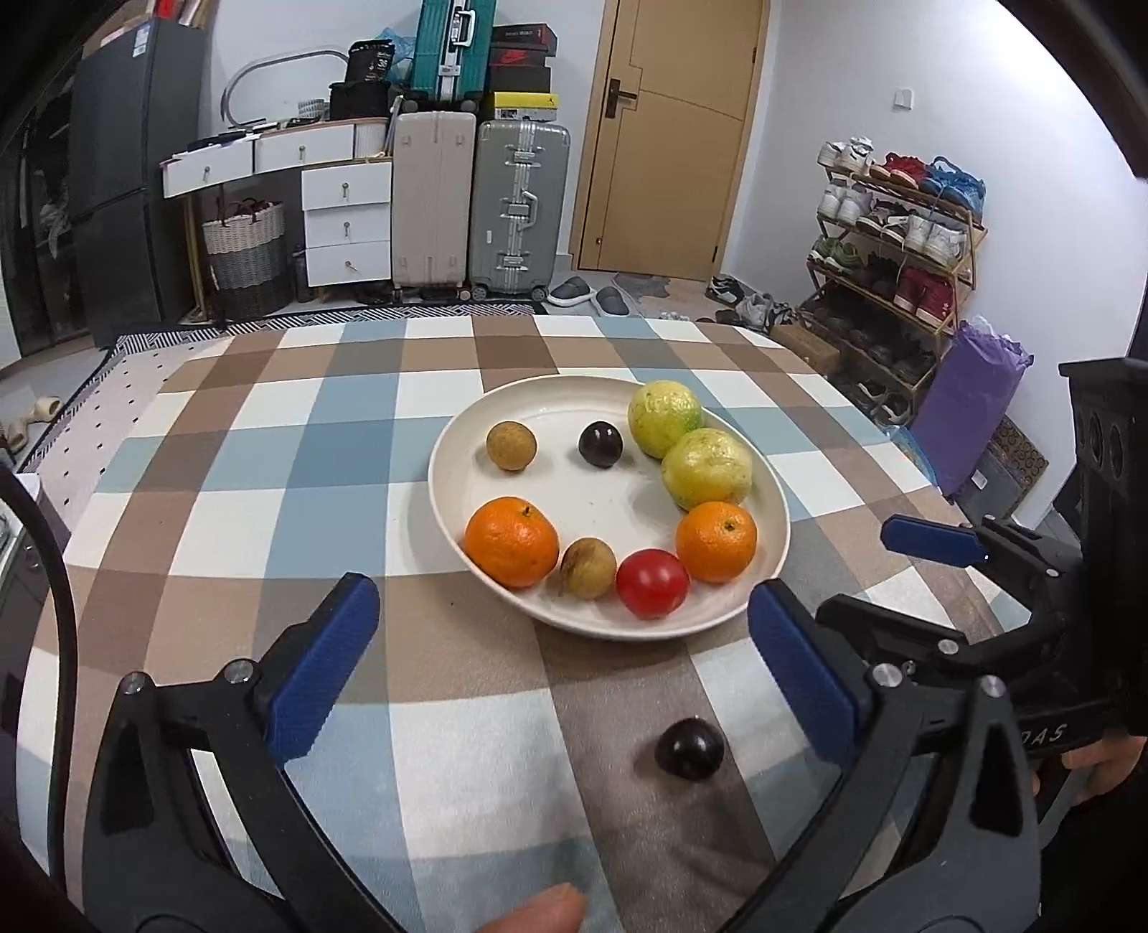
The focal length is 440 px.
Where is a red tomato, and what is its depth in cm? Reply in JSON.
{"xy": [651, 584], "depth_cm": 18.9}
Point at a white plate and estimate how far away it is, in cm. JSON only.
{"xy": [778, 533], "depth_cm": 22.8}
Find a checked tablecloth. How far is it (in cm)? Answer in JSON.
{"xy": [237, 516], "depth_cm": 21.1}
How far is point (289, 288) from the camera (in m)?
1.595
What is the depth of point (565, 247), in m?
2.336
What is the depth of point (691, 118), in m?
1.868
